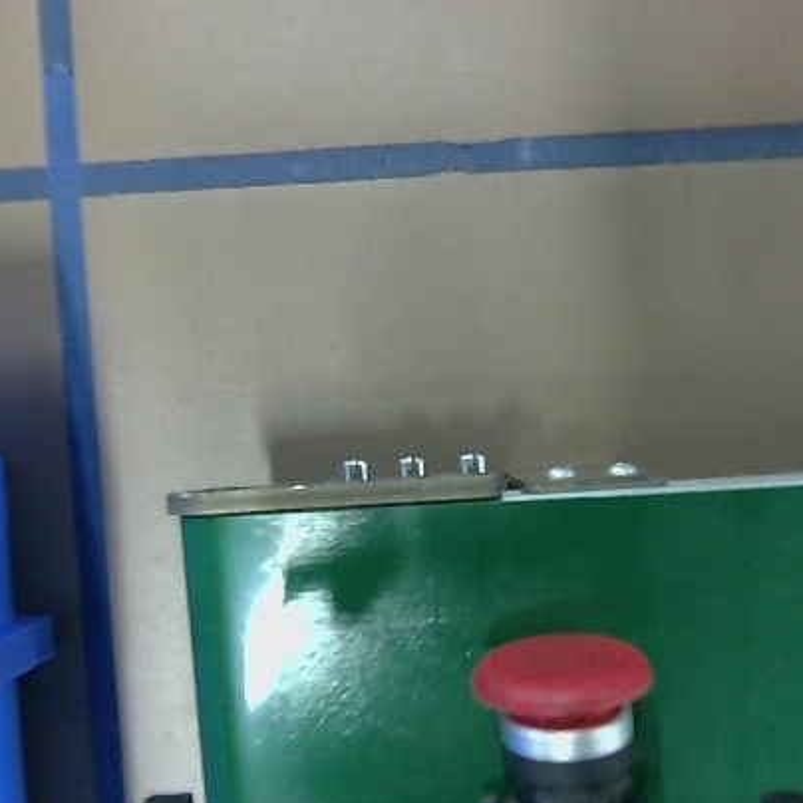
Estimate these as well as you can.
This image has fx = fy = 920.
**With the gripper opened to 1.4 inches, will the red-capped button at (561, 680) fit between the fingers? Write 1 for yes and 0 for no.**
1

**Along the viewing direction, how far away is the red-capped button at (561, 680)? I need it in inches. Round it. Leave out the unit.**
8

